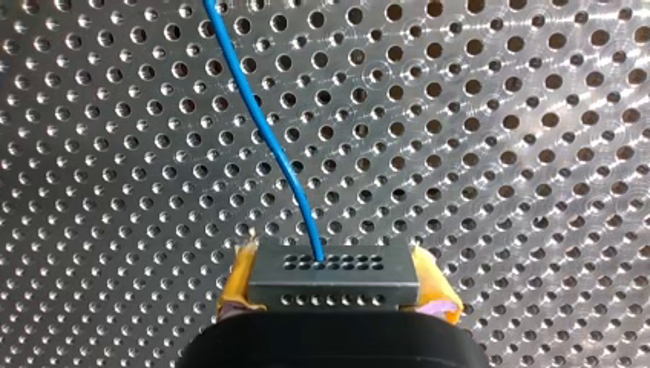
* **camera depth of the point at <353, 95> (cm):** 26
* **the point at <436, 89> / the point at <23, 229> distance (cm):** 29
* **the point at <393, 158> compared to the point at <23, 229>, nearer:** point at <393, 158>
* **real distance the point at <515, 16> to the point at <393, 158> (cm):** 10
